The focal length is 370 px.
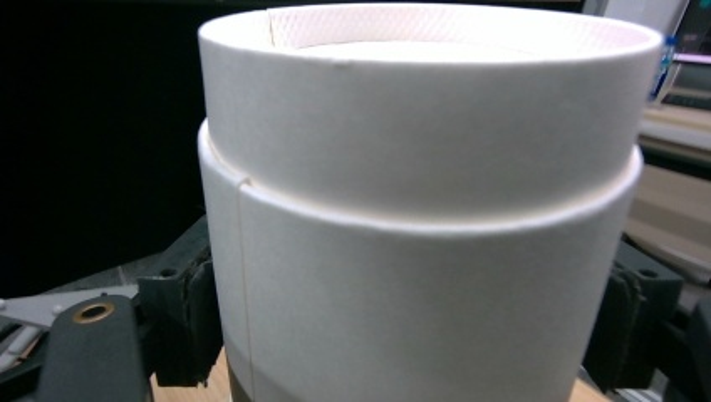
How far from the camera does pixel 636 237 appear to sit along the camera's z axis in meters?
1.278

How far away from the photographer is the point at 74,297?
0.851ft

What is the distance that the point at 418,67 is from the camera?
3.5 cm

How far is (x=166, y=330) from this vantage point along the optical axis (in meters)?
0.066

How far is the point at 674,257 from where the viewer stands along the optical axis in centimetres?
157.7

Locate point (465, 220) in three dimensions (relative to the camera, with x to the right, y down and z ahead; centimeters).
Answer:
(1.3, 0.2, 4.1)

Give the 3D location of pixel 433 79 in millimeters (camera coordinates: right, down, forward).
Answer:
(8, -12, 35)

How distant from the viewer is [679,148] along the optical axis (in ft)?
3.620

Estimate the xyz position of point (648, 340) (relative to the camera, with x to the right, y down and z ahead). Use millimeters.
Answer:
(54, 25, 66)

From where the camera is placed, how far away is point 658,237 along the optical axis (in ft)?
4.045

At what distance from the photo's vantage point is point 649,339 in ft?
0.215

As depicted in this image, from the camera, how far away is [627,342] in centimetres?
6.5
